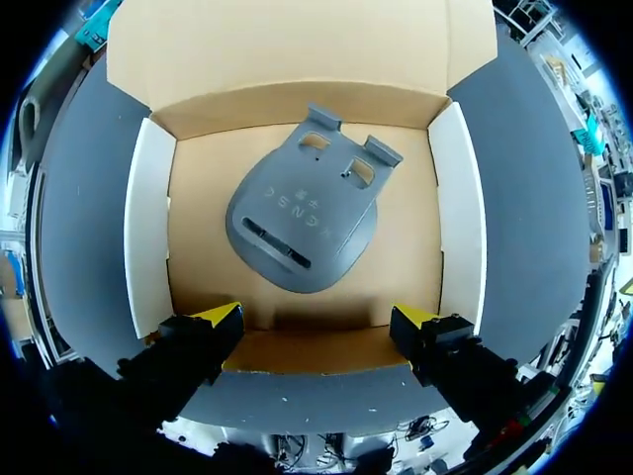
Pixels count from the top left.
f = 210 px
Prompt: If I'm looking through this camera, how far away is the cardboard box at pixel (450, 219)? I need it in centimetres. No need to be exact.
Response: Roughly 11cm.

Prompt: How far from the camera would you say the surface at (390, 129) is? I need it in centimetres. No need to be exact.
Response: Roughly 12cm.

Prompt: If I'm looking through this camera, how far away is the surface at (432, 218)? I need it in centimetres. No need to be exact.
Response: Roughly 12cm.

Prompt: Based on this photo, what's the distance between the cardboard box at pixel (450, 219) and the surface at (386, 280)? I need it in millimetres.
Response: Roughly 54mm.

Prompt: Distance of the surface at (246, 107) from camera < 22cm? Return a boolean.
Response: True

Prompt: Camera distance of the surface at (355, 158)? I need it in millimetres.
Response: Roughly 101mm.

